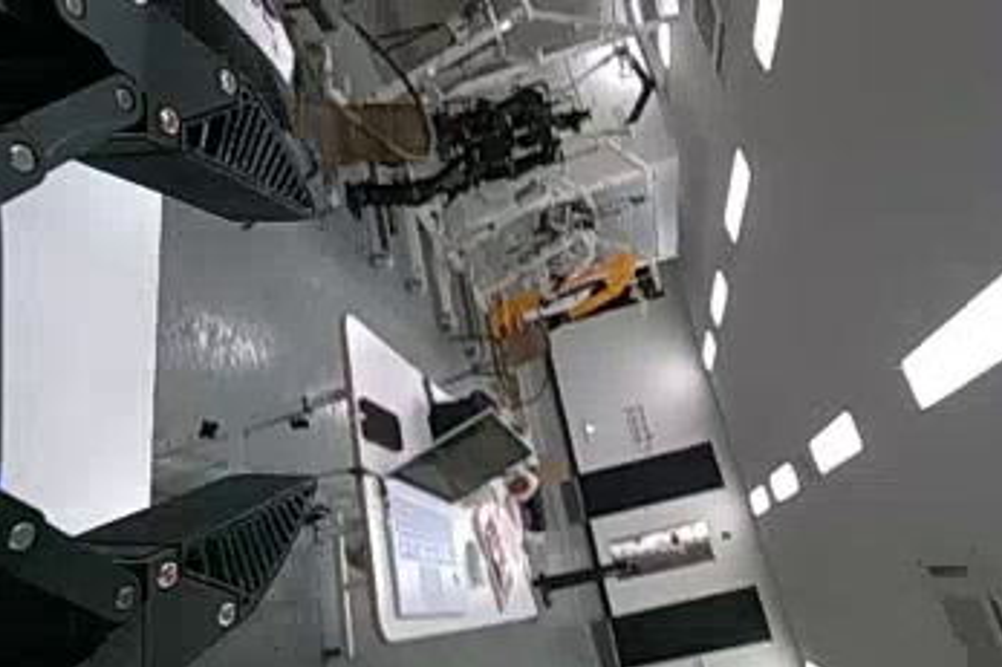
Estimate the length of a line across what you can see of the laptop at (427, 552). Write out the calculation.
Physical span ≈ 24.1 cm
Endpoints: (421, 491), (435, 617)
Span in pixels = √((435 − 421)² + (617 − 491)²) = 127 px
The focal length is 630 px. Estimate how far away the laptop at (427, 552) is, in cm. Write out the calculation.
Depth = focal length × physical span / span in pixels = 630 × 24.1 / 127 = 119.6 cm
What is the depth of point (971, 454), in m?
3.10
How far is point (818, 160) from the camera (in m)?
3.96
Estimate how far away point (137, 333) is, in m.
0.56
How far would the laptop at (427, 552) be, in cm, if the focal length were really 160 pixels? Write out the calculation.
Depth = focal length × physical span / span in pixels = 160 × 24.1 / 127 = 30.4 cm
